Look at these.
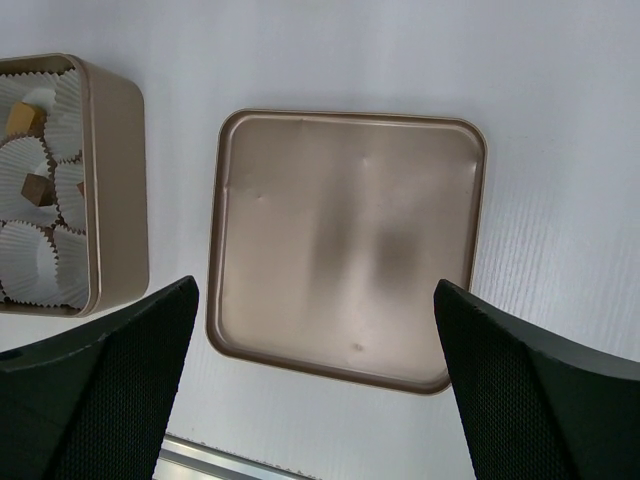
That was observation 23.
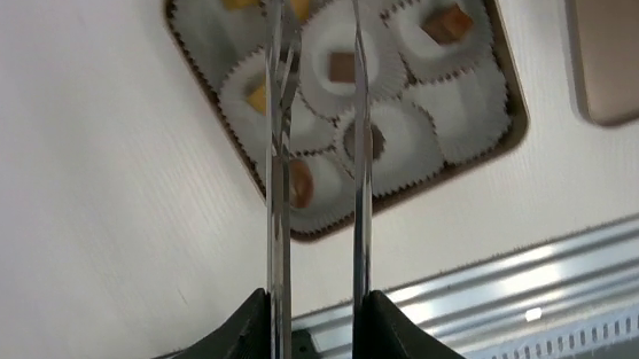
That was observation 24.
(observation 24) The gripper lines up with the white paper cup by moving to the right.
